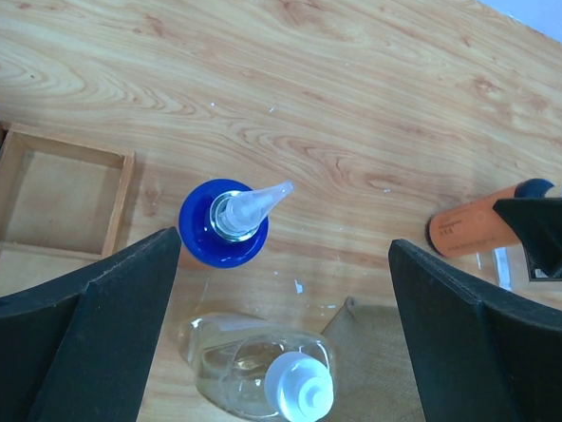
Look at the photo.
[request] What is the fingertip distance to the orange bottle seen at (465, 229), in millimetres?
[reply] roughly 308 millimetres
